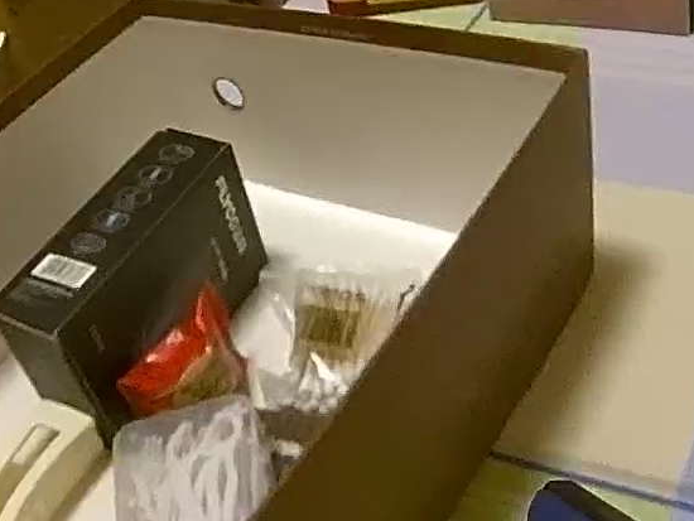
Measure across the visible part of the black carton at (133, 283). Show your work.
True size: about 13.2 cm
Opposite edges: (34, 386), (239, 174)
Apparent size = sqrt((239 - 34)^2 + (386 - 174)^2) = 295 px
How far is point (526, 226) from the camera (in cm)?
32.2
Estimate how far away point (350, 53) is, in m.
0.41
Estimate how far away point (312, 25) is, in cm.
41.7
